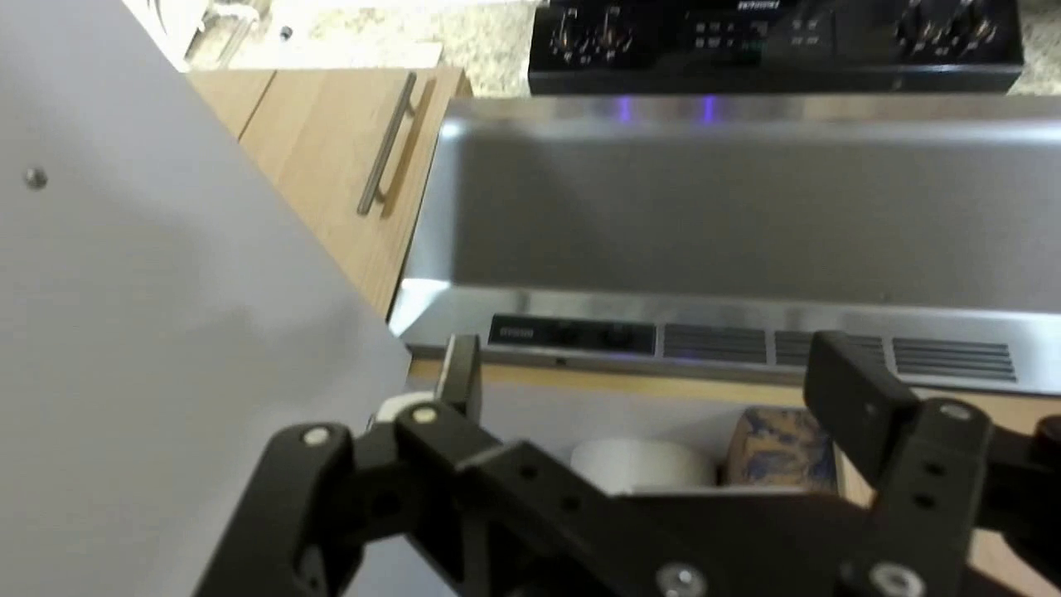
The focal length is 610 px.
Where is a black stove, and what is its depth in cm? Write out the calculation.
Position in the image: (650, 46)
Endpoints: (531, 47), (1020, 44)
Apparent size = √((1020 − 531)² + (47 − 44)²) = 489 px
Real size ≈ 76.1 cm
Distance from the camera = focal length × real size ÷ apparent size = 610 × 76.1 ÷ 489 = 94.9 cm
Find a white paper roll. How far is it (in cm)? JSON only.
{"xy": [627, 465], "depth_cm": 60.9}
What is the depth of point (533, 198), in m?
0.50
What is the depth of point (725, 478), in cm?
60.3
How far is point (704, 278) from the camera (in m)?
0.52
